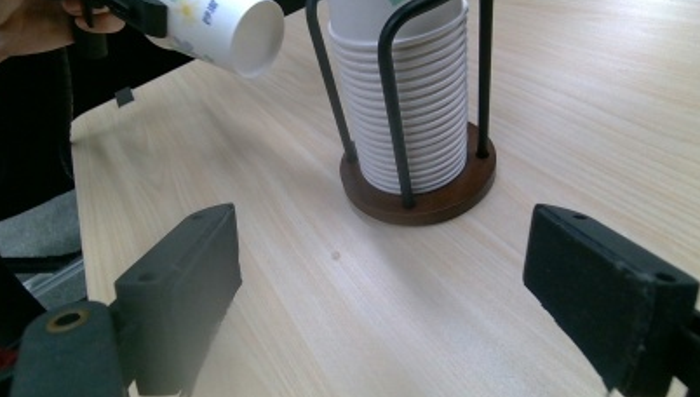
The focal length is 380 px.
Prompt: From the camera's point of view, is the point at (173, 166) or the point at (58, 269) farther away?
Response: the point at (58, 269)

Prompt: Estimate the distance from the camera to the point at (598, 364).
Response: about 74 mm

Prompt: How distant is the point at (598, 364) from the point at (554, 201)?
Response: about 174 mm

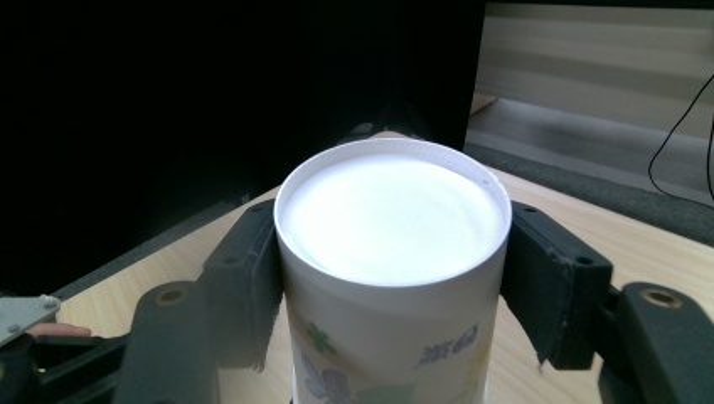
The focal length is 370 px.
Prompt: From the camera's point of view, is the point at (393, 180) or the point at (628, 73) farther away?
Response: the point at (628, 73)

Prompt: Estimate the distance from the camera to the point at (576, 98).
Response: about 1471 mm

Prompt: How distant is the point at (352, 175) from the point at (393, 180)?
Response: about 10 mm

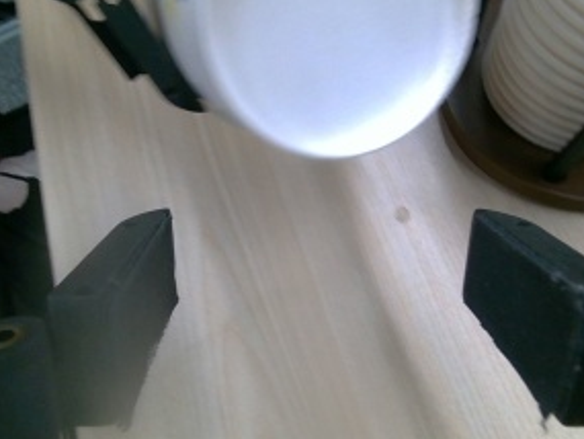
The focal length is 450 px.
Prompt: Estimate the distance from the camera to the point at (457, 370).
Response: about 159 mm

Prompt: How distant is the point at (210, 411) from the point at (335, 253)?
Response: about 77 mm

